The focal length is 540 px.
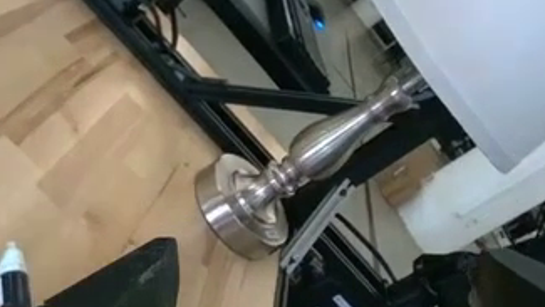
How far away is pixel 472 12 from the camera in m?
0.429

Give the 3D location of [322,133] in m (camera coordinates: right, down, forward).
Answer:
(0.054, -0.021, 0.585)

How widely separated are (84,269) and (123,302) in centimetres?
36.8

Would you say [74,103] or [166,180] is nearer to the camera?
[74,103]

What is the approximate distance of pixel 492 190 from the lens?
3.668 m

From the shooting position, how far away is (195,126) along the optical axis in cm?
70.4

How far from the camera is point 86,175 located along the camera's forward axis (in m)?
0.482

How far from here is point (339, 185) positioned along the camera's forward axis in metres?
0.721

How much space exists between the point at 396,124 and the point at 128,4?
0.363m

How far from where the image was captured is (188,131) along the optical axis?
683 millimetres

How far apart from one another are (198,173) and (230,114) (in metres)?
0.147

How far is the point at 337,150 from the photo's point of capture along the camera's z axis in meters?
0.583

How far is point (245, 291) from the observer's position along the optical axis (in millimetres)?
578

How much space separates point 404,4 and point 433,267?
0.483 meters

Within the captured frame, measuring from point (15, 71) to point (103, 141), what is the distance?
3.90 inches

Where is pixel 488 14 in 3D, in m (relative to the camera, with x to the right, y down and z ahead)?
(0.170, -0.109, 0.427)

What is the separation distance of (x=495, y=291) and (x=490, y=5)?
1.256 feet

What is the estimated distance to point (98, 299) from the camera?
7.6cm

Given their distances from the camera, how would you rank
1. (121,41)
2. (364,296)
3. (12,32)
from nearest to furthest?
(12,32) < (121,41) < (364,296)

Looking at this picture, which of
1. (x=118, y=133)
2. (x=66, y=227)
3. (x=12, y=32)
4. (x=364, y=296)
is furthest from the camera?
(x=364, y=296)

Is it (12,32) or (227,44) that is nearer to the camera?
(12,32)

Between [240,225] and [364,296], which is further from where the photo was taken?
[364,296]

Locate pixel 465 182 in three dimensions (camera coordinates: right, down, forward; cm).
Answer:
(134.1, 19.9, 375.3)
